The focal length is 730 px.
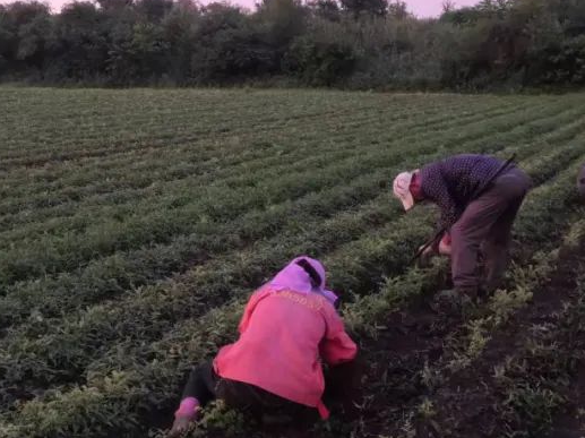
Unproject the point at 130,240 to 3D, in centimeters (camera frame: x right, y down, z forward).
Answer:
(-180, 24, 791)

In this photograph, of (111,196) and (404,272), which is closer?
(404,272)

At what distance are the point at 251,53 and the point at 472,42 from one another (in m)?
13.4

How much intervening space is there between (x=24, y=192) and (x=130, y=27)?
41.1m

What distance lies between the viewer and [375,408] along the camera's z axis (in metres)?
4.76

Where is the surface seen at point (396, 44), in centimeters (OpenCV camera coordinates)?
(654, -1116, 4689)

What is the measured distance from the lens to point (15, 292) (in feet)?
20.1

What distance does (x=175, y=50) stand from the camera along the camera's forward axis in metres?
48.1

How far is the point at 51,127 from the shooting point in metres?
18.6

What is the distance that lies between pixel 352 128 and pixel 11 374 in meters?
15.8

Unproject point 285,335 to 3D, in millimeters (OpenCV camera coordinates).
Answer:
(-48, 643, 4109)

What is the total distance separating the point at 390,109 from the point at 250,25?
79.6 ft

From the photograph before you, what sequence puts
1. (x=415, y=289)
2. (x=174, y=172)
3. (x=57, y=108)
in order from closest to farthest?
(x=415, y=289), (x=174, y=172), (x=57, y=108)

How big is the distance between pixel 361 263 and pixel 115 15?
48.5 m

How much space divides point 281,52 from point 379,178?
3641 cm

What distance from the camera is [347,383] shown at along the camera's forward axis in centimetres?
460

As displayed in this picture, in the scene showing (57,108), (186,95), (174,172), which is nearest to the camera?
(174,172)

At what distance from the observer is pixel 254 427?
437cm

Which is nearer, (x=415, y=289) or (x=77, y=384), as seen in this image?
(x=77, y=384)

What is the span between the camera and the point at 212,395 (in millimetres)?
4493

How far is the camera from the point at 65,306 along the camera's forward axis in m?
5.97

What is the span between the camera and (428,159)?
1465 cm

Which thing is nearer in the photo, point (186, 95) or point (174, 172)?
point (174, 172)
